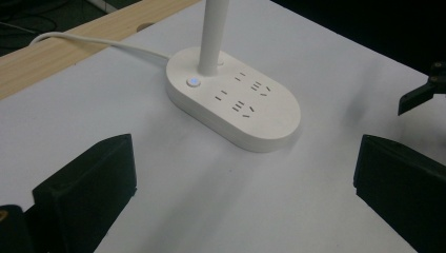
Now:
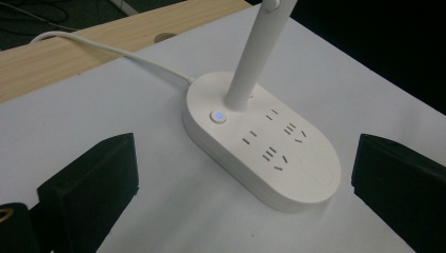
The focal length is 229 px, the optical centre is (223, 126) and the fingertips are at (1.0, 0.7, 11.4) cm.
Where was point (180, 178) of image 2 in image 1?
[167, 134]
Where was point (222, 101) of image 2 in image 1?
[196, 70]
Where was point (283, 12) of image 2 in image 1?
out of view
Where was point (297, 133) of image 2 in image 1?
[262, 88]
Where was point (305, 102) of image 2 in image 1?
[274, 67]
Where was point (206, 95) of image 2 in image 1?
[182, 66]
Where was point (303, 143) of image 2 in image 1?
[267, 96]
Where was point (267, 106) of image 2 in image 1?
[236, 71]
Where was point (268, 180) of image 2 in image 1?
[238, 125]
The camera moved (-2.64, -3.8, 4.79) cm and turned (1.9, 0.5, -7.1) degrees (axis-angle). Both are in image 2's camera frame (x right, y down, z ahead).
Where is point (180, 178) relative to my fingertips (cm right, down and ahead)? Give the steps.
In image 1: (167, 134)
Lens distortion: small
With the camera's turn undone = (167, 134) rotated by (-1.9, -0.5, 7.1) degrees = (164, 134)
Shift in y = 134 - 178 = -44 px
Pixels from centre = 134 - 126 = 8 px
Depth = (focal length * move down - pixels from centre * move ahead) / shift = (229 * (-3.8) - 8 * 4.79) / (-44) = (-870.2 - 38.32) / (-44) = -908.52 / (-44) = 20.6 cm
Right of the camera = (x - centre x) * depth / focal length = (180 - 223) * 20.6 / 229 = -3.9 cm
Down from the camera = (y - centre y) * depth / focal length = (178 - 126) * 20.6 / 229 = 4.7 cm
From the fingertips = (right, down, depth) - fingertips = (-3.9, 4.7, 20.6) - (1.0, 0.7, 11.4) = (-4.9, 4.0, 9.2) cm
Between the fingers? no
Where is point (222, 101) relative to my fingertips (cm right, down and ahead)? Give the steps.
In image 1: (196, 70)
Lens distortion: small
With the camera's turn undone = (196, 70) rotated by (-1.9, -0.5, 7.1) degrees = (201, 75)
Shift in y = 75 - 101 = -26 px
Pixels from centre = 75 - 126 = -51 px
Depth = (focal length * move down - pixels from centre * move ahead) / shift = (229 * (-3.8) - (-51) * 4.79) / (-26) = (-870.2 - (-244.29)) / (-26) = -625.91 / (-26) = 24.1 cm
Right of the camera = (x - centre x) * depth / focal length = (222 - 223) * 24.1 / 229 = -0.1 cm
Down from the camera = (y - centre y) * depth / focal length = (101 - 126) * 24.1 / 229 = -2.6 cm
From the fingertips = (right, down, depth) - fingertips = (-0.1, -2.6, 24.1) - (1.0, 0.7, 11.4) = (-1.1, -3.3, 12.7) cm
Between the fingers? no
